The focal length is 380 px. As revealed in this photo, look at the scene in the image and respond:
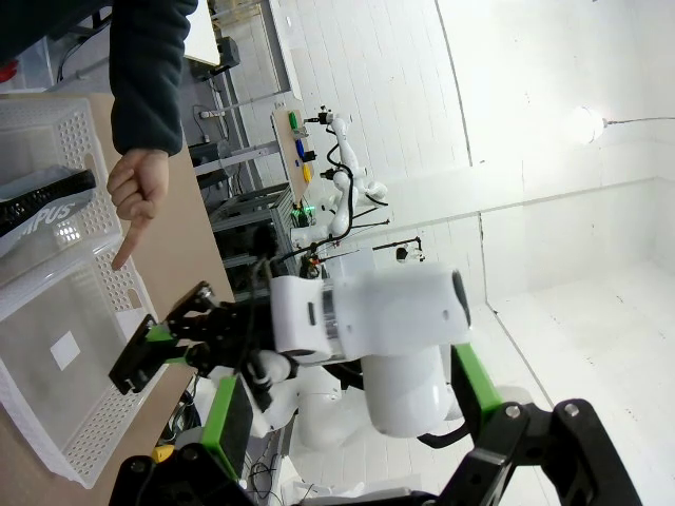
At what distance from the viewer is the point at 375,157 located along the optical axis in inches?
142.04

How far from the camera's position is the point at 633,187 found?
10.940 ft

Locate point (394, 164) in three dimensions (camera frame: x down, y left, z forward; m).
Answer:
(-0.908, -0.538, 3.614)

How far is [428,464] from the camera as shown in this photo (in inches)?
81.43

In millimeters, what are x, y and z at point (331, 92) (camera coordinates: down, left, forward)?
(-1585, 74, 3420)

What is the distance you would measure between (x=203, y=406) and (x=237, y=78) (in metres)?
3.28

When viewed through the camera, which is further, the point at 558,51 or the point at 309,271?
the point at 558,51

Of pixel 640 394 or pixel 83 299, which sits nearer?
pixel 83 299

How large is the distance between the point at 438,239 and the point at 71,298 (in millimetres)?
3676

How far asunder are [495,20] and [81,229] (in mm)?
3845

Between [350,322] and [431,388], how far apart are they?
0.12m

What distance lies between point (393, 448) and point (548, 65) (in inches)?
144.57

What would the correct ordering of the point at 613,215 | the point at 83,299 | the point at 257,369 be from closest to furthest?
the point at 257,369, the point at 83,299, the point at 613,215

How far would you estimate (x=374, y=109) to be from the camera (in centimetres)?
344.4

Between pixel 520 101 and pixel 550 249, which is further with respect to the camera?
pixel 550 249

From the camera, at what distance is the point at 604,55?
289.0cm

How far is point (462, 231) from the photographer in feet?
12.38

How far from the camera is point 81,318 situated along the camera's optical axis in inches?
17.96

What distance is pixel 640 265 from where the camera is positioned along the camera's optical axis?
347.6 cm

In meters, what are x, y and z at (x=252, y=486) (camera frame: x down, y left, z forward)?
(0.750, 0.286, 1.085)

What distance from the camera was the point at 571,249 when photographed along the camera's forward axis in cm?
367.8

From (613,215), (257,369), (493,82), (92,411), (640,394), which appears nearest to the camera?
(257,369)

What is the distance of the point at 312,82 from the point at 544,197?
2595 mm
